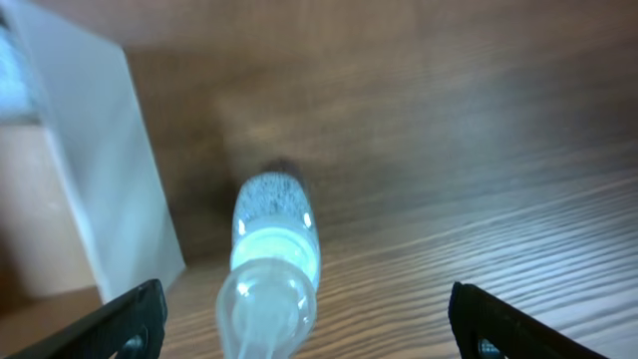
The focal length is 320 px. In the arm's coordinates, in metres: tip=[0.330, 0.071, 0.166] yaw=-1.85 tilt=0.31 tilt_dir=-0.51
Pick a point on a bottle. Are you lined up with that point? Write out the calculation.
Bottle: pixel (266, 298)
Spot straight below the gripper: (301, 193)
Offset right in the picture: about -0.018 m
Offset up in the picture: about -0.019 m
Picture right, in the arm's axes = (cos(yaw), sin(yaw)) = (cos(-1.85), sin(-1.85)) = (-0.276, -0.961)
Picture up, in the arm's axes = (-sin(yaw), cos(yaw)) = (0.961, -0.276)
Move = offset right * picture right + offset up * picture up = -0.018 * (-0.276, -0.961) + (-0.019) * (0.961, -0.276) = (-0.013, 0.023) m
Goal = tip + move = (0.330, 0.071) + (-0.013, 0.023) = (0.317, 0.094) m
Length of the move = sqrt((-0.013)^2 + 0.023^2) = 0.026 m
Lined up (within 0.02 m)? 0.026 >= 0.02, so no
